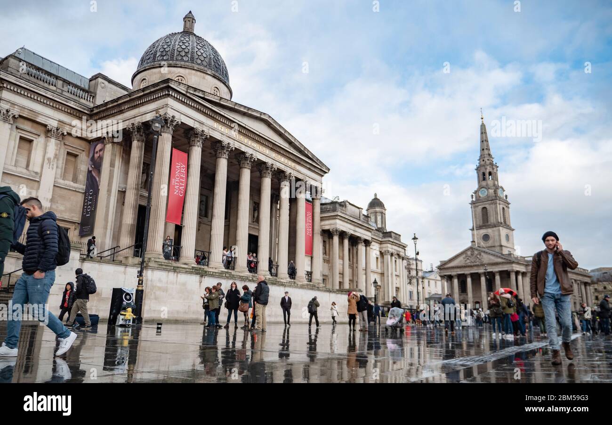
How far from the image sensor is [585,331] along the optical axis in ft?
74.1

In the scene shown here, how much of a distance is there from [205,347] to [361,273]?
3864cm

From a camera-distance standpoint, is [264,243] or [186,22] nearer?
[264,243]

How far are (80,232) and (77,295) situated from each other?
12936mm

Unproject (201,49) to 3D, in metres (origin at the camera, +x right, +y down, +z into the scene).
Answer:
(-7.80, -12.15, 31.09)

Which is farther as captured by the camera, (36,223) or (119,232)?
(119,232)

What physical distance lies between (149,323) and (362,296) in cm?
977

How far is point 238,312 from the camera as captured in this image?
22281 millimetres

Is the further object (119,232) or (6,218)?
(119,232)

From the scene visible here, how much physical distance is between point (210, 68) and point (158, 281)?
18183 mm

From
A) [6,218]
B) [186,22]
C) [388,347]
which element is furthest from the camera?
[186,22]

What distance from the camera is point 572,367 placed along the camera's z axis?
5898 millimetres

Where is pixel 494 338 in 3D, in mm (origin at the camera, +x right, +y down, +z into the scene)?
(6428, 4304, 14266)

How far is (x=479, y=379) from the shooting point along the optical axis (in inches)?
182

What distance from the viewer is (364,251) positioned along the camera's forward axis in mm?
53281

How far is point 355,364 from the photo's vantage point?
5.91m

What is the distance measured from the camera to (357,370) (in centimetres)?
529

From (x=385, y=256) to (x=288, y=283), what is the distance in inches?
1242

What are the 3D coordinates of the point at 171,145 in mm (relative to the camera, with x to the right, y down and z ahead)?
(-7598, -3766, 23594)

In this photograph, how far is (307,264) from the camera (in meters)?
39.3

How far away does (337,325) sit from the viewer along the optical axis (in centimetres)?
2472

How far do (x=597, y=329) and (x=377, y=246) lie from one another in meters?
33.4
